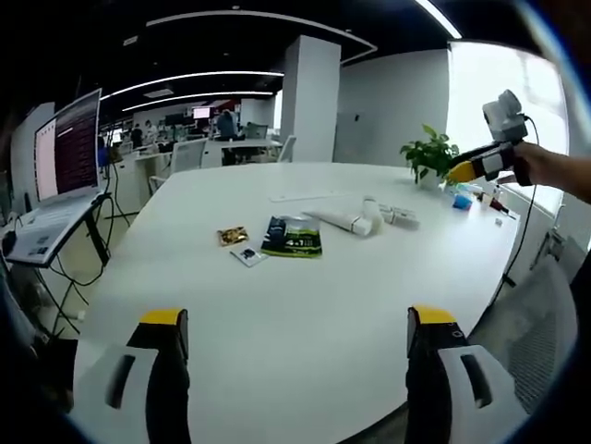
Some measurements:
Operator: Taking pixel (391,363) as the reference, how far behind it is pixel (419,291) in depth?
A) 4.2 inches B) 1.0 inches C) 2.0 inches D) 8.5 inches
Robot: A
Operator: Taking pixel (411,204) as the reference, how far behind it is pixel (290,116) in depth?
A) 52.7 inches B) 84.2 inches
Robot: B
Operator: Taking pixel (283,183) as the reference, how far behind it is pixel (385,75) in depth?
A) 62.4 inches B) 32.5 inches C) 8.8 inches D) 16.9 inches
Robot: A
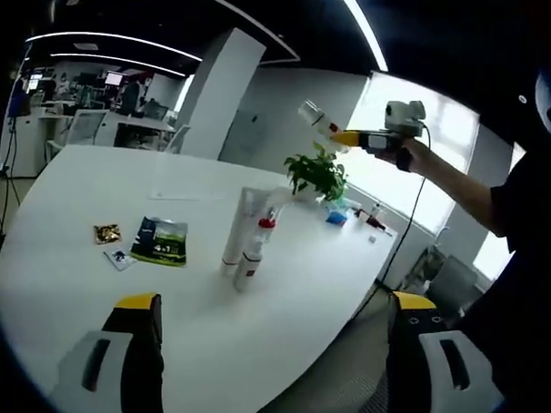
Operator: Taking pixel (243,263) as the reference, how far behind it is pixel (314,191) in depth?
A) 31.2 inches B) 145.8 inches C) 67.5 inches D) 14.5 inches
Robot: A
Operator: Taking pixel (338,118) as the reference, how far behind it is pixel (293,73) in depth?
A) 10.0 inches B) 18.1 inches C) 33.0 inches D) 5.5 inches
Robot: B
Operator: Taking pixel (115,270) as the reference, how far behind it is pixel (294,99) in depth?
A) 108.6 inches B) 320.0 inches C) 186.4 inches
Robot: A
